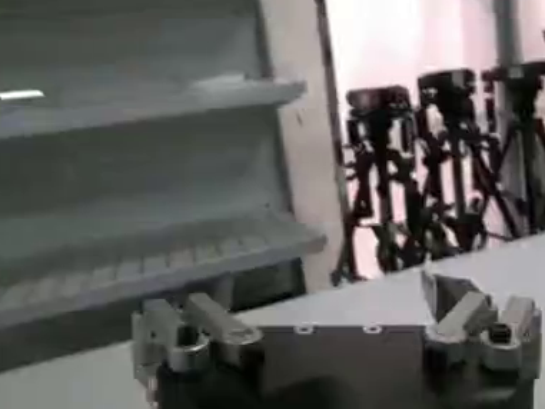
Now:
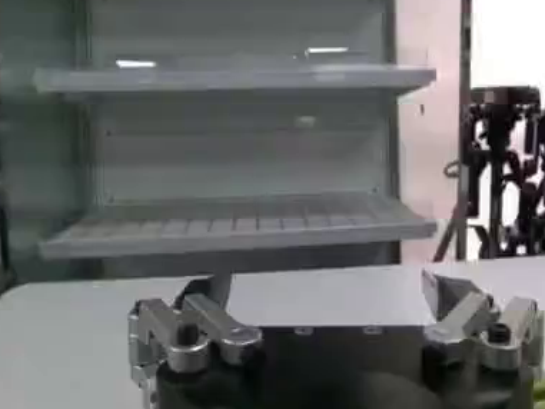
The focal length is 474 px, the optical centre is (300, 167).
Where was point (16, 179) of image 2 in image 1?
out of view
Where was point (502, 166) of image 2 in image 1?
[387, 165]
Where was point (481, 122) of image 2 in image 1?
[362, 124]
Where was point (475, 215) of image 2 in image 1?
[370, 215]
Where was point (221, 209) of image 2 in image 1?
[102, 254]
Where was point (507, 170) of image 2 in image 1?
[392, 169]
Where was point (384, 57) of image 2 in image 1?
[260, 73]
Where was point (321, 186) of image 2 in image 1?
[212, 210]
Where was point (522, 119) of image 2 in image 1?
[397, 117]
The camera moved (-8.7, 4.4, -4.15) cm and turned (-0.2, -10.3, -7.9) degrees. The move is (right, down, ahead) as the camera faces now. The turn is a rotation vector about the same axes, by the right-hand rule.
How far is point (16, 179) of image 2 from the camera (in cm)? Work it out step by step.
Match in image 1: out of view, so can't triangulate
Estimated depth ≈ 97.1 cm
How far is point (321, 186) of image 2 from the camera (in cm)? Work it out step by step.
Match in image 1: (212, 210)
Lens distortion: small
Corrected for the turn = (212, 210) rotated by (0.2, 10.3, 7.9) degrees = (293, 201)
Parallax in x = 293 − 321 = -28 px
Pixels from centre = 293 − 300 = -7 px
Depth = (focal length × move right − pixels from centre × move ahead) ÷ parallax = (474 × (-8.7) − (-7) × (-4.15)) ÷ (-28) = (-4123.8 − 29.05) ÷ (-28) = -4152.85 ÷ (-28) = 148.3 cm
